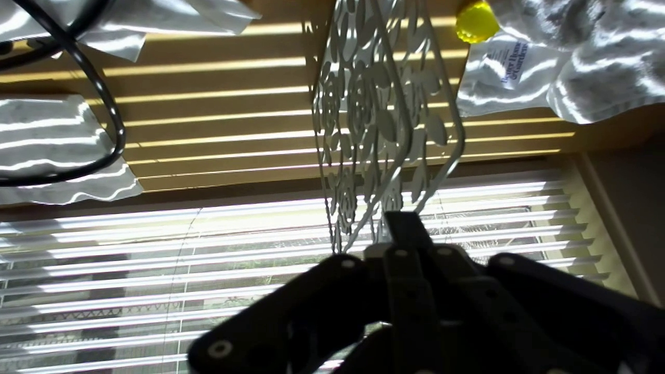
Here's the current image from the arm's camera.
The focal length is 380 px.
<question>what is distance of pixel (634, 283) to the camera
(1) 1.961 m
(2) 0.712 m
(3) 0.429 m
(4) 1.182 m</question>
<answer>3</answer>
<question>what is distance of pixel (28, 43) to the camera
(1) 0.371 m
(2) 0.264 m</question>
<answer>2</answer>
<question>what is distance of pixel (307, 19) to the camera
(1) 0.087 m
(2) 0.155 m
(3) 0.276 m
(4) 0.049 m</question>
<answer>3</answer>
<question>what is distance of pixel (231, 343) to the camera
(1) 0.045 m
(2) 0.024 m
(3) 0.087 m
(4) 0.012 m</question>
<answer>3</answer>
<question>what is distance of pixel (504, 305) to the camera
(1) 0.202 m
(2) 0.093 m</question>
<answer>2</answer>
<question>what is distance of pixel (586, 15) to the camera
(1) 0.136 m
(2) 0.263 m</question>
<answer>2</answer>
